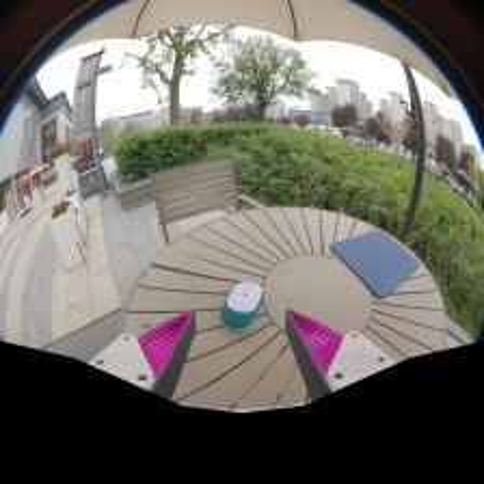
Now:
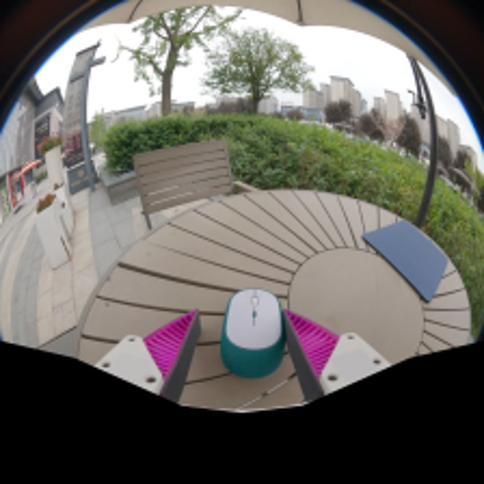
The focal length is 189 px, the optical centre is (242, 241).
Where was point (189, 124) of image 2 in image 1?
[197, 133]
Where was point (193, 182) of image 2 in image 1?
[203, 197]
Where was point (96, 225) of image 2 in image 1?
[110, 231]
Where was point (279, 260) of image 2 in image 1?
[261, 262]
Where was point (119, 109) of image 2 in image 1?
[127, 114]
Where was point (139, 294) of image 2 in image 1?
[169, 284]
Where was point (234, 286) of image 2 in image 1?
[229, 278]
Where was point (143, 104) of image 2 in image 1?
[151, 109]
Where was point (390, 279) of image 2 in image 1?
[345, 278]
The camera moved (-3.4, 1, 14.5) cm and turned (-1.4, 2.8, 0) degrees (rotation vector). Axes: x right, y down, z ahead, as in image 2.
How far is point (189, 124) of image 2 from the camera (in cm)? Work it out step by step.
Match in image 1: (197, 133)
Lens distortion: too large to triangulate
Depth ≈ 269.0 cm
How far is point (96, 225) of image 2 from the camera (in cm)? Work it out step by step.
Match in image 1: (110, 231)
Lens distortion: too large to triangulate
Depth ≈ 180.0 cm
